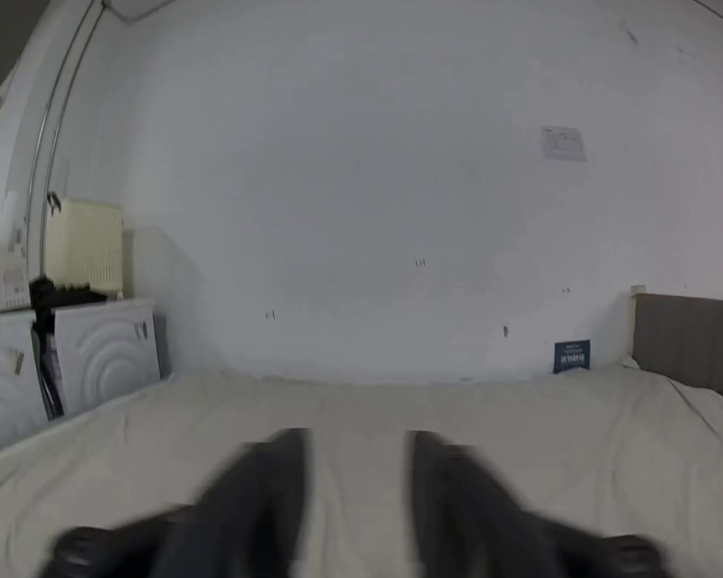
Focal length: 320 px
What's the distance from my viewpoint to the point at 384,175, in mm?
Approximately 1241 mm.
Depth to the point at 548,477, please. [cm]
It's 46.8 cm away.
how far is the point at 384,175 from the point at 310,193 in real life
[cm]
My estimate is 31.9 cm.
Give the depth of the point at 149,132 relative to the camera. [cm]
I'd say 145.4 cm.
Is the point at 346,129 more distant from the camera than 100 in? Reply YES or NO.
NO
